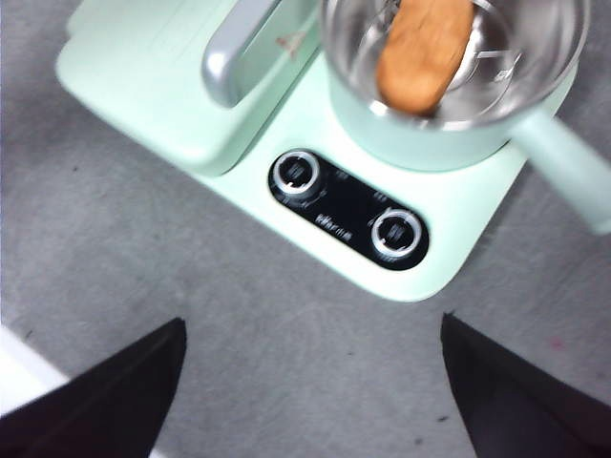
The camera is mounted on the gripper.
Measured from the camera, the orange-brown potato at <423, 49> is twenty-five centimetres away.
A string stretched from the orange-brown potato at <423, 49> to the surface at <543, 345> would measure twenty-five centimetres.
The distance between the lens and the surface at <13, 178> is forty-three centimetres.
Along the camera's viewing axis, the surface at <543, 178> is thirty-seven centimetres out.
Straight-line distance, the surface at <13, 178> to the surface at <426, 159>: thirty-nine centimetres.
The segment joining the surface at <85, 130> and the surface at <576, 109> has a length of forty-six centimetres.
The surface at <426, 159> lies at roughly thirty centimetres from the camera.
